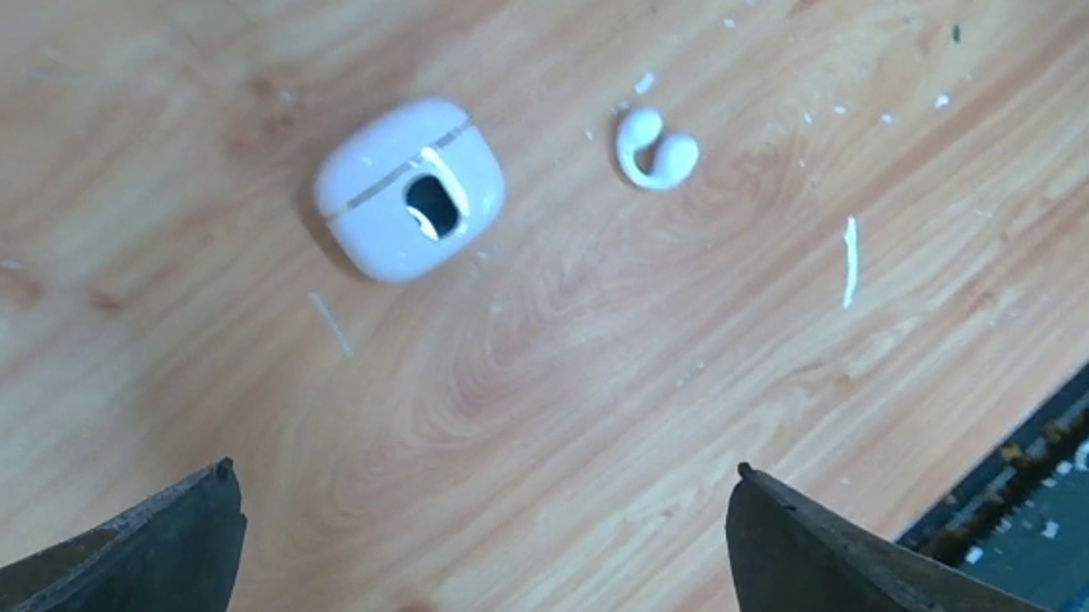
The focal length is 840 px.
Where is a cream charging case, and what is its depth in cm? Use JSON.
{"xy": [412, 181], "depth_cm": 24.2}
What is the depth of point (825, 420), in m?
0.327
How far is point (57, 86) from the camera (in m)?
0.233
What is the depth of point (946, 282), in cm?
33.4
